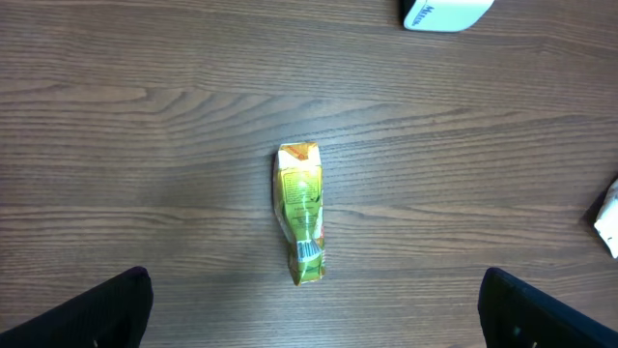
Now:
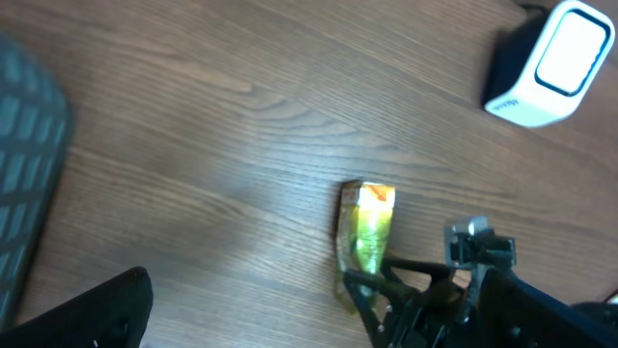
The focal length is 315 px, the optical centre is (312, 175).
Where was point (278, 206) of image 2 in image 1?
[212, 199]
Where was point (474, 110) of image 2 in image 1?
[395, 33]
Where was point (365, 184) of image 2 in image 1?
[283, 146]
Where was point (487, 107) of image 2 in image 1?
[406, 25]
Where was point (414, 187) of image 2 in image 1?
[352, 134]
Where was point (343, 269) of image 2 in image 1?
[289, 240]
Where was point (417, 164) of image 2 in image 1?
[348, 110]
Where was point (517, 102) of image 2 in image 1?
[432, 8]
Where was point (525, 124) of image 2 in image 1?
[457, 28]
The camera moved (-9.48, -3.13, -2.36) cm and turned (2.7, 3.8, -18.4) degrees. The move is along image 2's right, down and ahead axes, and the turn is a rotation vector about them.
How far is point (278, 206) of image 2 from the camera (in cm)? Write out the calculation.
Same point in image 1: (212, 199)
Lens distortion: small
With the camera's turn undone = (212, 199) rotated by (-2.7, -3.8, 18.4) degrees = (184, 177)
Shift in x = 184 - 278 = -94 px
Pixels from centre = 184 - 312 = -128 px
Depth = (focal length * move right - pixels from centre * move ahead) / shift = (315 * (-9.48) - (-128) * (-2.36)) / (-94) = (-2986.2 - 302.08) / (-94) = -3288.28 / (-94) = 35.0 cm
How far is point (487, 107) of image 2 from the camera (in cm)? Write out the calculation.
Same point in image 1: (406, 25)
Lens distortion: small
With the camera's turn undone = (406, 25) rotated by (-2.7, -3.8, 18.4) degrees = (421, 78)
Shift in x = 421 - 487 = -66 px
Pixels from centre = 421 - 312 = 109 px
Depth = (focal length * move right - pixels from centre * move ahead) / shift = (315 * (-9.48) - 109 * (-2.36)) / (-66) = (-2986.2 - (-257.24)) / (-66) = -2728.96 / (-66) = 41.3 cm
